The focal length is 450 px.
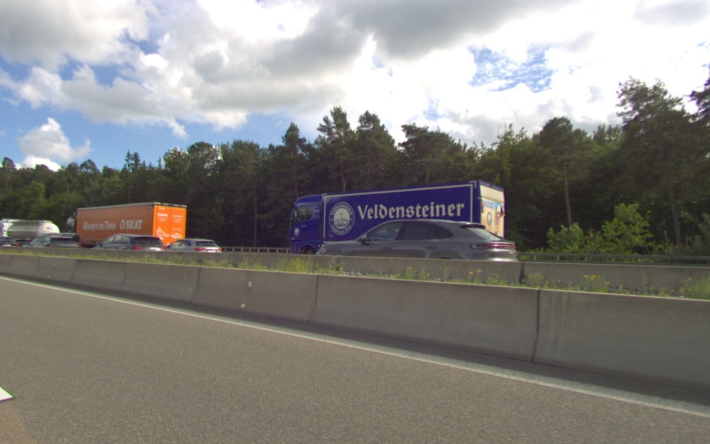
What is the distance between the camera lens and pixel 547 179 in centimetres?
5097

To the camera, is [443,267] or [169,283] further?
[169,283]

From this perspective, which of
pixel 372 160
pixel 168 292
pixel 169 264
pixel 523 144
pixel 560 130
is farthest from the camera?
pixel 372 160

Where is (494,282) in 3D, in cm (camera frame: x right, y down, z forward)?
(212, 89, 701)

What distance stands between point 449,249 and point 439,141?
44882mm

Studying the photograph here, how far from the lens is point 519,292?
5516 millimetres

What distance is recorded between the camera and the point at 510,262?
22.6ft

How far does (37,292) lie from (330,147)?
51921 millimetres

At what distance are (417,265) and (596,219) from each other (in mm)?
50151

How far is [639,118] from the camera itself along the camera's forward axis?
44.0 meters

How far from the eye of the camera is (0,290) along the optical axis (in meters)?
12.5

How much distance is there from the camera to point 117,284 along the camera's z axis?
1171 cm

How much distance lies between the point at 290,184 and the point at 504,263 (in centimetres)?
5754

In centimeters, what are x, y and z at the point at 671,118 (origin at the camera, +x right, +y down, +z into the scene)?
(2886, -921, 4352)

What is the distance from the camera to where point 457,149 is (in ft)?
197

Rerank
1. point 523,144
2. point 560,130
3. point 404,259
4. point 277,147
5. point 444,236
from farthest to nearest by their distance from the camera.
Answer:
1. point 277,147
2. point 523,144
3. point 560,130
4. point 444,236
5. point 404,259

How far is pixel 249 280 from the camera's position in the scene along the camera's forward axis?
8.50 m

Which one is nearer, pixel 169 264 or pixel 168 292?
pixel 168 292

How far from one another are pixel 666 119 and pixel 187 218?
42844 millimetres

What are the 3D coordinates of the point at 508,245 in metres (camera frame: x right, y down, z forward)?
(2.95, 0.44, 8.91)

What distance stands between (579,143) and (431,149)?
14.8m

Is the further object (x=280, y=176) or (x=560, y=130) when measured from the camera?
(x=280, y=176)

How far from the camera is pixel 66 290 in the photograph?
12308 millimetres
